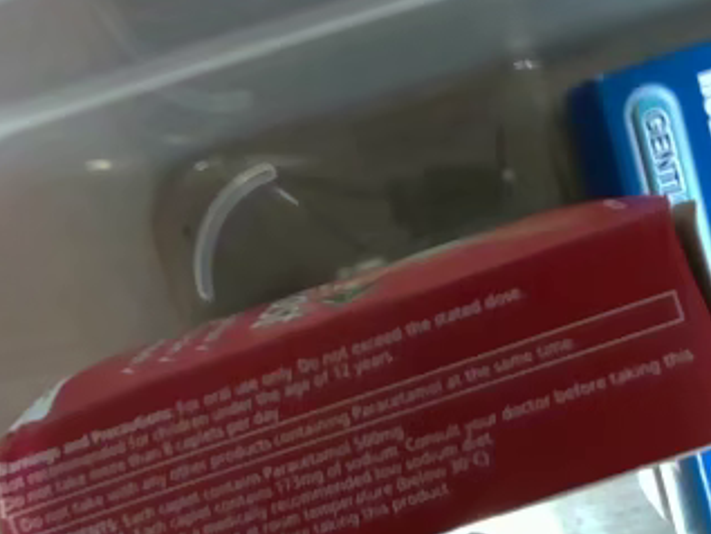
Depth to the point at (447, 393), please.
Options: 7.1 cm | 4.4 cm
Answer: 7.1 cm
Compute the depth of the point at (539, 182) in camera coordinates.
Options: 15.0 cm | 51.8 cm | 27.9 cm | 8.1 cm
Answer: 15.0 cm
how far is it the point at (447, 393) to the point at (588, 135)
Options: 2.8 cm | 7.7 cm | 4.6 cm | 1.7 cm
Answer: 7.7 cm
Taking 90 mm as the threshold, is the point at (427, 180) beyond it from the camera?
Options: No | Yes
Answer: Yes
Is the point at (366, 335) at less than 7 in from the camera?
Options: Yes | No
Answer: Yes
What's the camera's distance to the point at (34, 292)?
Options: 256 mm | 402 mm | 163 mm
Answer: 163 mm
